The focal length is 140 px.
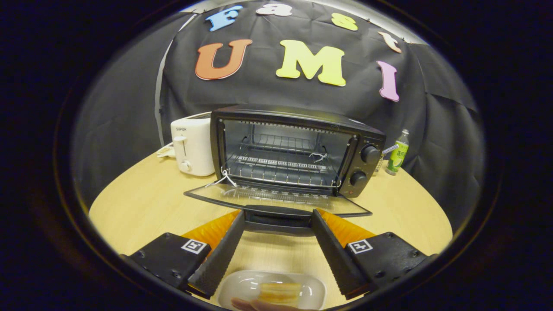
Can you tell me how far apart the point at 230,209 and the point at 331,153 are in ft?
0.91

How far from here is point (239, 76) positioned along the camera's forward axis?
0.53 metres

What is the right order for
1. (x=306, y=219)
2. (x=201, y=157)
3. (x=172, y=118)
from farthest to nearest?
(x=172, y=118) → (x=201, y=157) → (x=306, y=219)

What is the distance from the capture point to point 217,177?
11.08 inches

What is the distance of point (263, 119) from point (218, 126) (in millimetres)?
84

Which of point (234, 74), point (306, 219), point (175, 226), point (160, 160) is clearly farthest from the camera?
point (234, 74)

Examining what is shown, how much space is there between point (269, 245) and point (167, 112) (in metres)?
0.90

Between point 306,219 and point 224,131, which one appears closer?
point 306,219

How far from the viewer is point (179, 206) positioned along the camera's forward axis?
0.22 metres

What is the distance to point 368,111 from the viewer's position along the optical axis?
22.83 inches

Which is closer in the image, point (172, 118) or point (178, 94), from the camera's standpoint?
point (178, 94)

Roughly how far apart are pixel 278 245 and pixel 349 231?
0.463ft

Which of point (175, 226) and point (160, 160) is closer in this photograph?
point (175, 226)

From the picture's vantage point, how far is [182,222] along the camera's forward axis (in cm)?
19.1

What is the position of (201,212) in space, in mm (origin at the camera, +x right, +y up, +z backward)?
(-151, -114, -226)

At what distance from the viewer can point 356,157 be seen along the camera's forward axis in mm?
232

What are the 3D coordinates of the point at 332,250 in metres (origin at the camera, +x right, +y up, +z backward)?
(0.038, -0.073, -0.076)

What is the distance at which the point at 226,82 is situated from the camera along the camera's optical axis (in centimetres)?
53.6

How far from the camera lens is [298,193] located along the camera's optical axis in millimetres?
298

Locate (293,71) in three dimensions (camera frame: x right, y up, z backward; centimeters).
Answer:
(6.1, 48.0, -52.8)

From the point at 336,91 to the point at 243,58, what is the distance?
0.49 metres

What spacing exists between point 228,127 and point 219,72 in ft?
1.74

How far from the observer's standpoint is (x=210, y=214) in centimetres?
22.6
